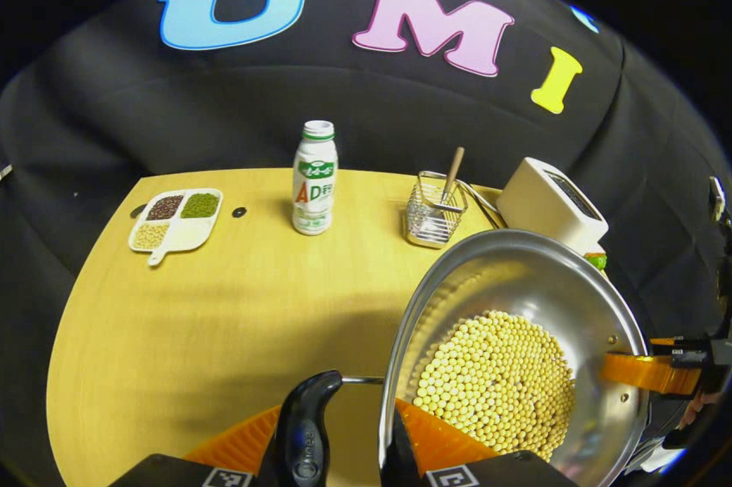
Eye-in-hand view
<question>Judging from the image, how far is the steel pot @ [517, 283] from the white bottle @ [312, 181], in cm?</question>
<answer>28.0 centimeters</answer>
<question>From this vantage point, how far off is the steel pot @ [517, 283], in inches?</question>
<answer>7.9 inches</answer>
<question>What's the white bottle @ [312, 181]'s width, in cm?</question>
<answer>5.8 centimeters</answer>
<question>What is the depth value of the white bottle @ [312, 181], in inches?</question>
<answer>13.6 inches</answer>
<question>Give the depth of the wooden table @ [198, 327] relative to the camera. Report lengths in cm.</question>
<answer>32.3 centimeters</answer>
